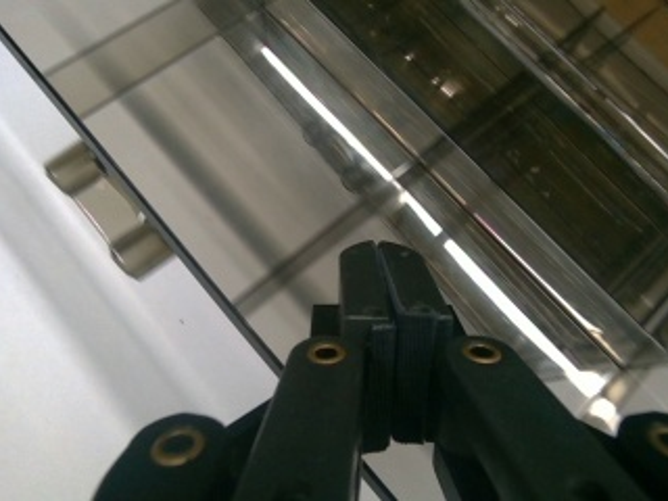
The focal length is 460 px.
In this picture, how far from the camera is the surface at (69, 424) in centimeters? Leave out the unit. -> 15.5
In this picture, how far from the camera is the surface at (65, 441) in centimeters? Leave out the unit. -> 15.3
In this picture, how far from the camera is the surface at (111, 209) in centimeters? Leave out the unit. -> 10.0
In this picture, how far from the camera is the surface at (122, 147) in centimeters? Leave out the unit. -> 19.2
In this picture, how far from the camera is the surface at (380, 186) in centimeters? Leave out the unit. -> 20.1
